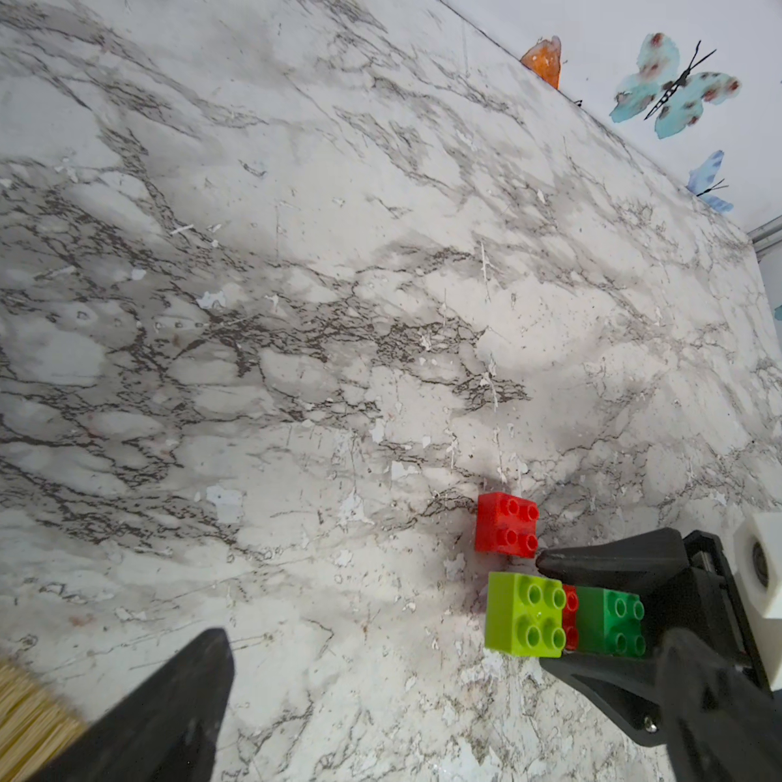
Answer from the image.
[request] side-to-side offset of the green brick at (525,598) from fingertips
Use cm.
[reply] 3.5 cm to the right.
[request] if the hand moves 8 cm straight ahead, does it still fall short of the green brick at (525,598)
(Y/N)
[reply] N.
